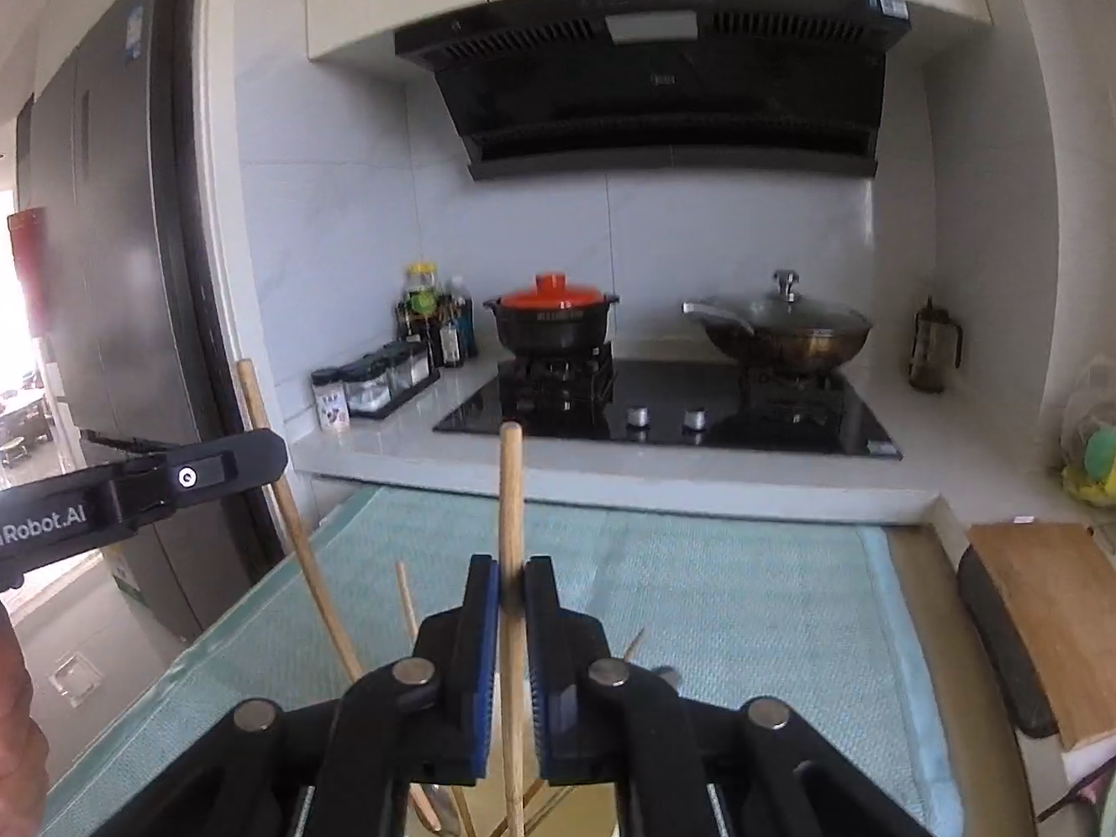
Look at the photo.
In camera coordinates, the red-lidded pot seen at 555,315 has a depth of 86.9 cm.
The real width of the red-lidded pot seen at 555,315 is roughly 20.7 cm.
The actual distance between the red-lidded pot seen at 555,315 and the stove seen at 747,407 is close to 36.5 cm.
